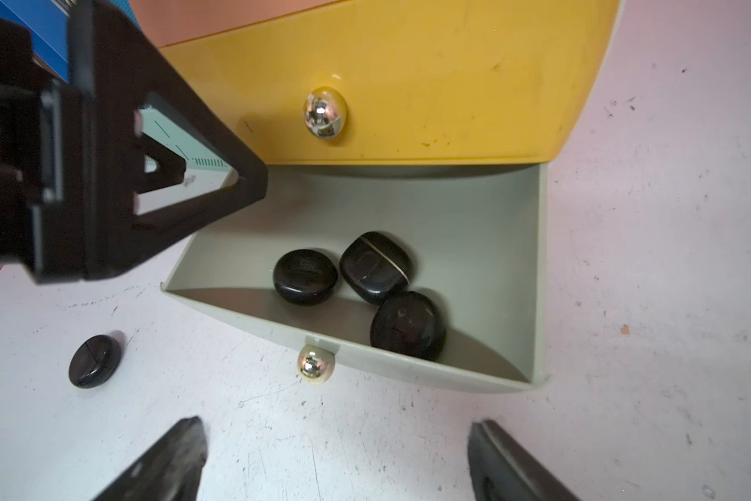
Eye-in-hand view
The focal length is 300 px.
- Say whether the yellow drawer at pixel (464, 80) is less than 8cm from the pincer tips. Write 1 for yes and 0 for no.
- 0
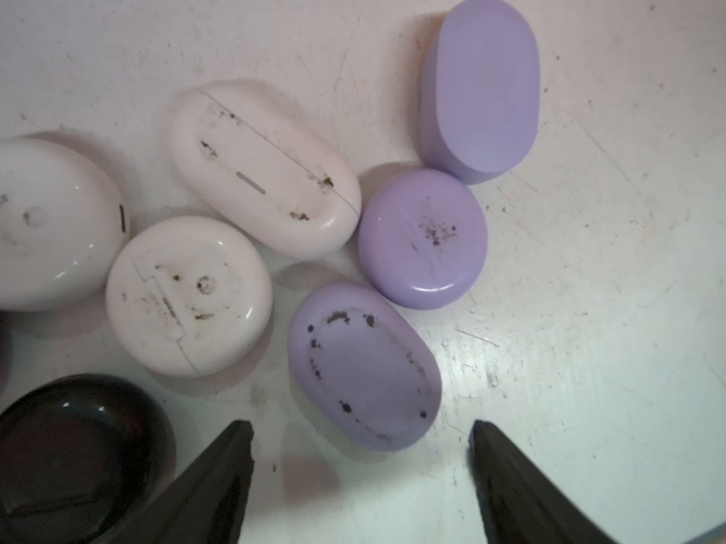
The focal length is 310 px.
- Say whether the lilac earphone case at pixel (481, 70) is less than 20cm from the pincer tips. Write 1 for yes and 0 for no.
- 1
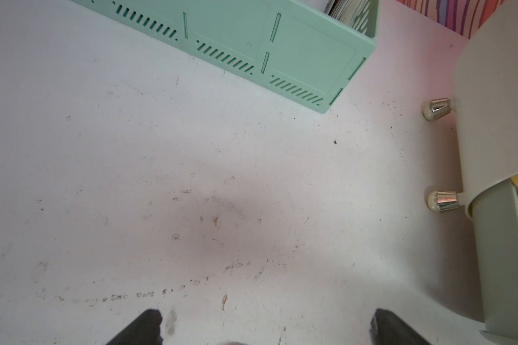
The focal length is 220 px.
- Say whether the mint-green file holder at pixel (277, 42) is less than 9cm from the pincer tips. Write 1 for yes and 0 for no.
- 0
